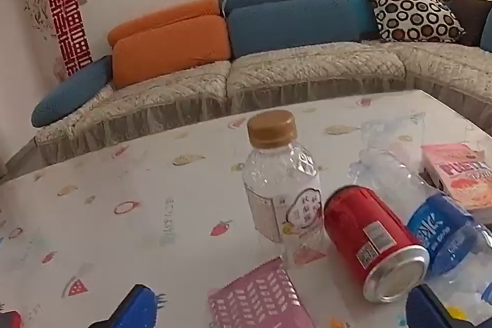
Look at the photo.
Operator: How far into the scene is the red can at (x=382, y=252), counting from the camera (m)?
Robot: 0.229 m
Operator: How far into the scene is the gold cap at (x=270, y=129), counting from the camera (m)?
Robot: 0.237 m
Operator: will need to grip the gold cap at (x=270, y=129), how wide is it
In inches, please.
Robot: 1.5 in
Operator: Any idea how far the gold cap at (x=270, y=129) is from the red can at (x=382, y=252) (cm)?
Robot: 12.9 cm
